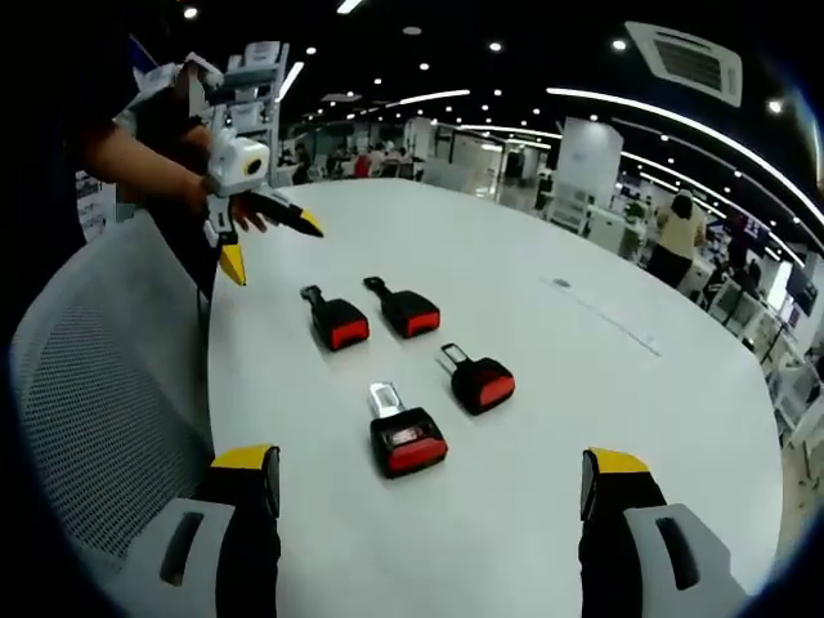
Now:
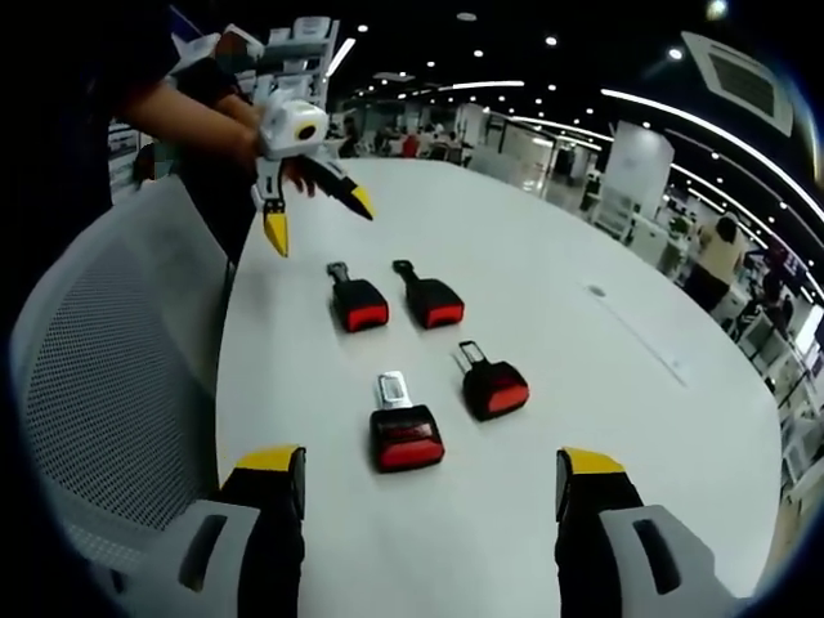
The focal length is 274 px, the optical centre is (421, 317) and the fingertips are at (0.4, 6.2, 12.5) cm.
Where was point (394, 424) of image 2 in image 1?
[395, 429]
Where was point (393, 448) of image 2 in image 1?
[397, 452]
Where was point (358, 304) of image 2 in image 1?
[339, 322]
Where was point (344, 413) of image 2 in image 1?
[341, 427]
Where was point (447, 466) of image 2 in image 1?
[450, 462]
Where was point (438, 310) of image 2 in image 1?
[416, 319]
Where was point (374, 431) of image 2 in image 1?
[376, 439]
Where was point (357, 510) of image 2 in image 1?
[373, 516]
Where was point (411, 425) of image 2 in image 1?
[411, 428]
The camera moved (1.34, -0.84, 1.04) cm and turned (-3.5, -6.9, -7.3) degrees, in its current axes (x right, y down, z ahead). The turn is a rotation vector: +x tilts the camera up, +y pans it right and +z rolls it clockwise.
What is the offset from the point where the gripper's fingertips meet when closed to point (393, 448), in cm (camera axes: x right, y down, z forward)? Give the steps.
In image 1: (397, 452)
Lens distortion: small
Without the rotation = (397, 452) rotated by (3.5, 6.9, 7.3) degrees = (415, 429)
Shift in x = 415 − 393 = 22 px
Pixels from centre = 415 − 421 = -6 px
Depth = (focal length × move right − pixels from centre × move ahead) / shift = (274 × 1.34 − (-6) × 1.04) / 22 = (367.16 − (-6.24)) / 22 = 373.4 / 22 = 17.0 cm
Right of the camera ≈ -1.9 cm
Down from the camera ≈ 8.9 cm
From the fingertips = (right, down, depth) − fingertips = (-1.9, 8.9, 17.0) − (0.4, 6.2, 12.5) = (-2.3, 2.7, 4.5) cm
Would closing now pinch that exact spot? no
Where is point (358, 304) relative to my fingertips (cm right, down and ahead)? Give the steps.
In image 1: (339, 322)
Lens distortion: too large to triangulate
Depth ≈ 27.7 cm
Right of the camera ≈ -6.5 cm
Down from the camera ≈ -1.4 cm
From the fingertips = (right, down, depth) − fingertips = (-6.5, -1.4, 27.7) − (0.4, 6.2, 12.5) = (-6.9, -7.6, 15.2) cm
Would closing now pinch that exact spot? no
